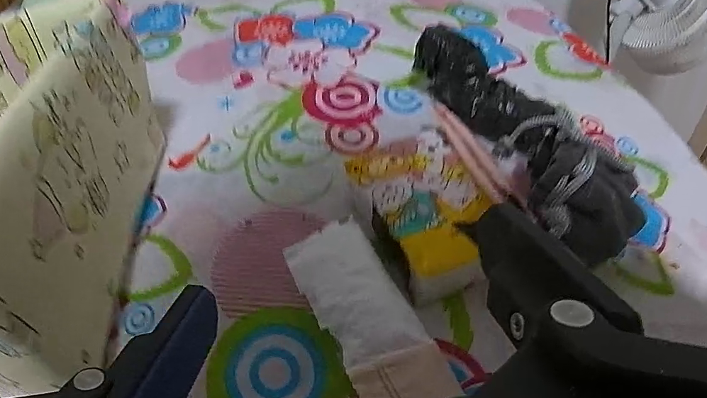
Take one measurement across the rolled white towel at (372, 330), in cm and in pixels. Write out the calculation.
Actual span ≈ 3.0 cm
Opposite edges: (340, 350), (412, 307)
Span in the image = √((412 − 340)² + (350 − 307)²) = 84 px
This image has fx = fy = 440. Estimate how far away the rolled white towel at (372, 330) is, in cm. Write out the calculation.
Depth = focal length × actual span ÷ span in the image = 440 × 3.0 ÷ 84 = 15.7 cm
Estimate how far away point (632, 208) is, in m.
0.170
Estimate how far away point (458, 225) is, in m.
0.166
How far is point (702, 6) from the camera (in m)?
0.495
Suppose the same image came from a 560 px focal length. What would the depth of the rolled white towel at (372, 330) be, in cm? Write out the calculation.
Depth = focal length × actual span ÷ span in the image = 560 × 3.0 ÷ 84 = 20.0 cm
